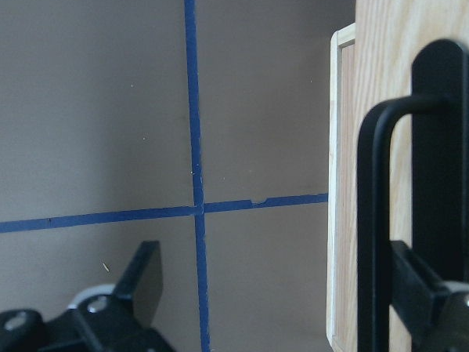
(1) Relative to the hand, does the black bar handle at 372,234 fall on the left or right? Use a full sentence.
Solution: To grasp the black bar handle at 372,234, the jaws have to slide right.
